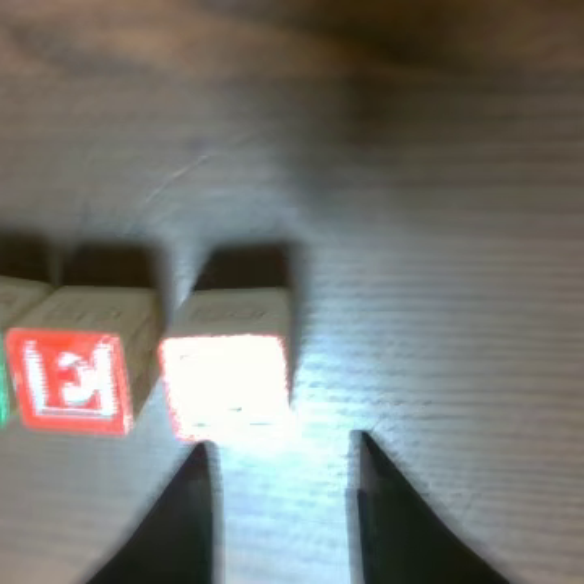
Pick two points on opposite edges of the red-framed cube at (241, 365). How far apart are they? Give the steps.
True size ~ 3.1 cm
Edge pixels: (163, 366), (288, 365)
Apparent size = sqrt((288 - 163)**2 + (366 - 365)**2) = 125 px
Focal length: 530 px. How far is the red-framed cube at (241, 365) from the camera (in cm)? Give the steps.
Distance from the camera = focal length * true size / apparent size = 530 * 3.1 / 125 = 13.1 cm
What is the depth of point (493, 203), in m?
0.137
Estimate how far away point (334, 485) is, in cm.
17.6
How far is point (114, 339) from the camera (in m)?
0.129
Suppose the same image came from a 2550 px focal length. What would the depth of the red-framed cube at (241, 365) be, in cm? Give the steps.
Distance from the camera = focal length * true size / apparent size = 2550 * 3.1 / 125 = 63.2 cm
